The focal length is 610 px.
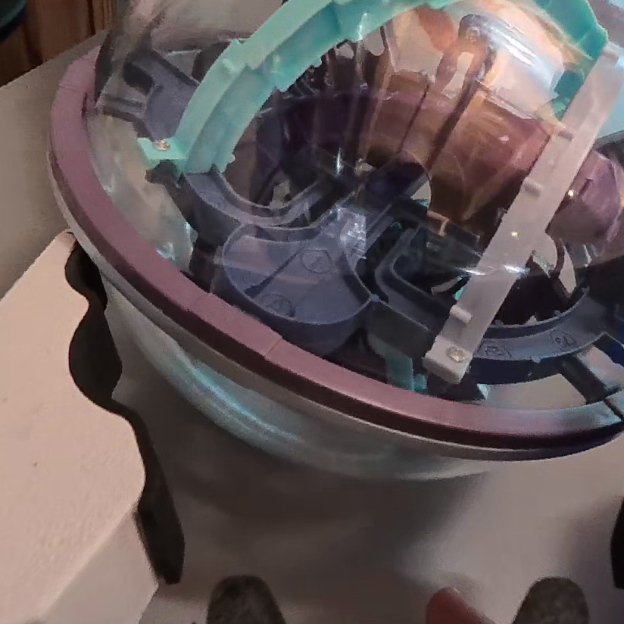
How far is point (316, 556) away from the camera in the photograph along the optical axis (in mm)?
183

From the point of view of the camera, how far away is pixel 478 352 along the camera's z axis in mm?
98

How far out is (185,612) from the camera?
17.1 cm

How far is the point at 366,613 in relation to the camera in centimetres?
17.6

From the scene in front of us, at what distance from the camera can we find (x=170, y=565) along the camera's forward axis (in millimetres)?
83

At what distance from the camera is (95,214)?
0.108 meters

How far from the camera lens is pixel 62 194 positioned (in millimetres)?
116
